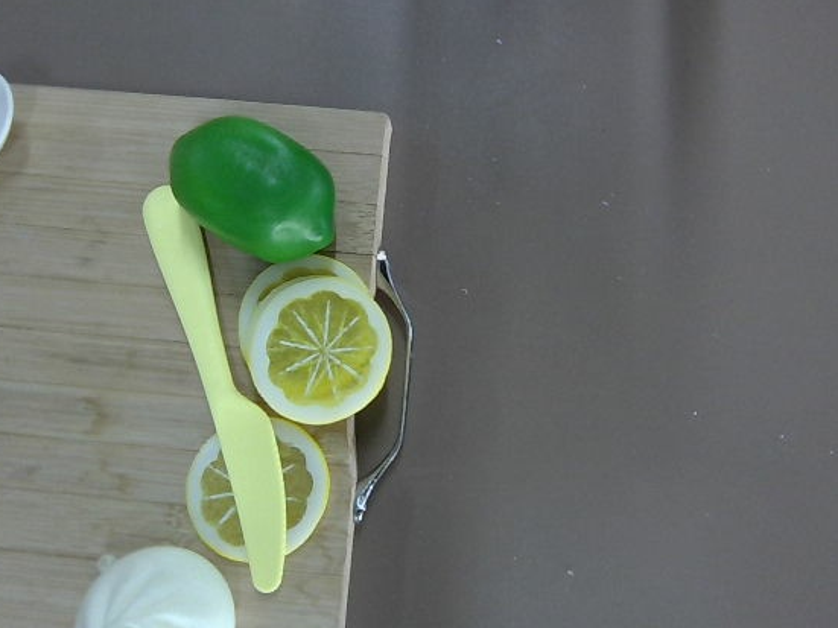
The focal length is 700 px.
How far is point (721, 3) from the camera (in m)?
0.336
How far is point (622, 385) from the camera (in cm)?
31.5
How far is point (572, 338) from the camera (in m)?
0.317
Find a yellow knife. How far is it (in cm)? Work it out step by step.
Pixel: (250, 450)
Edges: (166, 186), (282, 570)
Apparent size = sqrt((282 - 166)^2 + (570 - 186)^2) = 401 px
True size ≈ 16.8 cm
Distance = focal length * true size / apparent size = 700 * 16.8 / 401 = 29.3 cm
